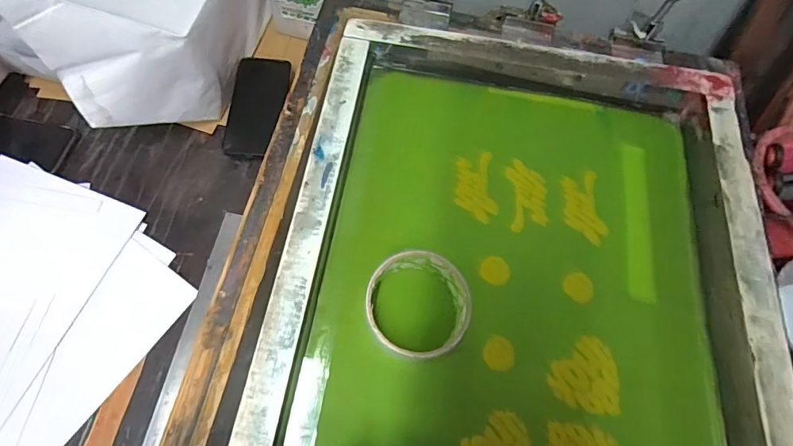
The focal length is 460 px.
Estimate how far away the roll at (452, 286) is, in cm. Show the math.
Edges: (417, 249), (417, 359)
Actual size ≈ 9.2 cm
Size in the image = 359 - 249 = 110 px
Distance = focal length × actual size / size in the image = 460 × 9.2 / 110 = 38.5 cm
